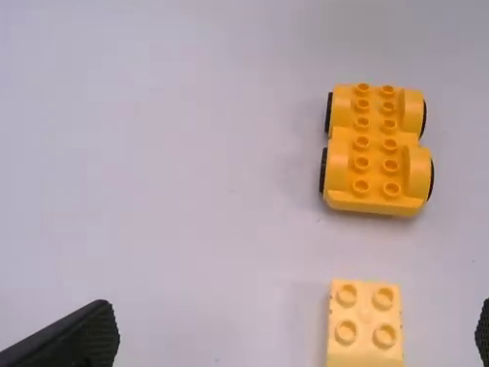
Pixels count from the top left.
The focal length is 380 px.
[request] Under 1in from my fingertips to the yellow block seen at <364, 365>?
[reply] No
